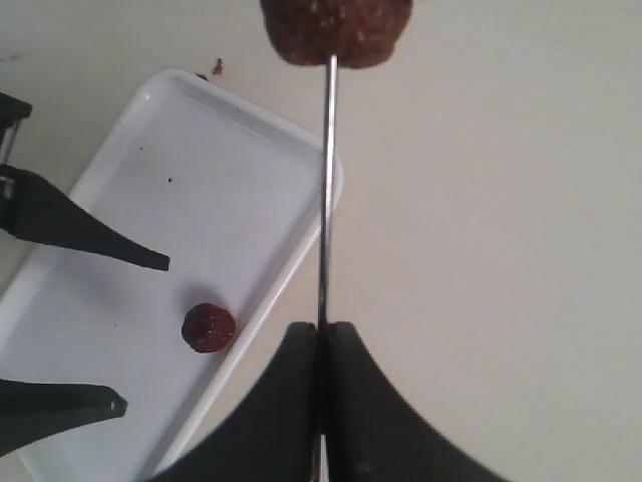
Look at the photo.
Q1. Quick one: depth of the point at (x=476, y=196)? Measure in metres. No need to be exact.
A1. about 0.24 m

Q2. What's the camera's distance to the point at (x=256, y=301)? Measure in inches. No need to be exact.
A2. about 11 in

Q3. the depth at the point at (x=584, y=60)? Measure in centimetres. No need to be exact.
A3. about 24 cm

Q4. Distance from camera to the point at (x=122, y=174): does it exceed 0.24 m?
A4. yes

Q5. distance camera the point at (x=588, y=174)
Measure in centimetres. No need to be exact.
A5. about 22 cm

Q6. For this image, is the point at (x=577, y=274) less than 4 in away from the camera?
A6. no

